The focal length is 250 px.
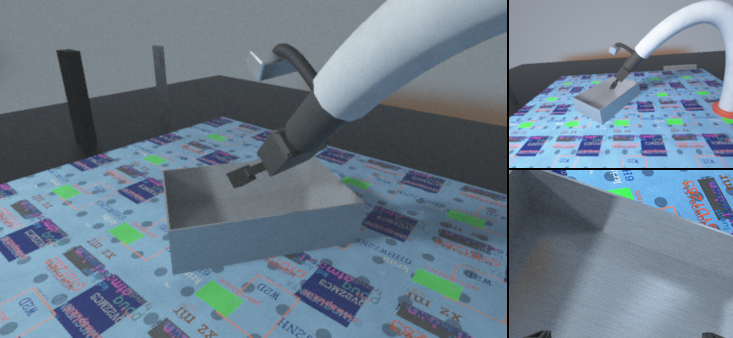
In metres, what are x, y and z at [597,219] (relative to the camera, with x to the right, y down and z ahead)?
(-0.025, -0.037, 0.273)

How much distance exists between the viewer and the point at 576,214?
27.8cm

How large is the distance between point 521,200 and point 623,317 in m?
0.159

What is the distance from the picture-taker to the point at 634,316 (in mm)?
250

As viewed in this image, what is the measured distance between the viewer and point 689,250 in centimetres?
26.6

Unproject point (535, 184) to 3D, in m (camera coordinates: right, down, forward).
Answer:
(-0.086, -0.070, 0.257)

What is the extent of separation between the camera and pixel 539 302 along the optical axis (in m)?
0.244

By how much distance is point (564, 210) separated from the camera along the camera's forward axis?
279 millimetres

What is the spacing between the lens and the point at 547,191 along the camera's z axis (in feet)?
0.855

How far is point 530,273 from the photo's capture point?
25.7cm

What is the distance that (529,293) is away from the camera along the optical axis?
0.812ft

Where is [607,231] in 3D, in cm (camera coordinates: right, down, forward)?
(-1.5, -2.5, 28.7)

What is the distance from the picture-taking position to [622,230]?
0.275 m
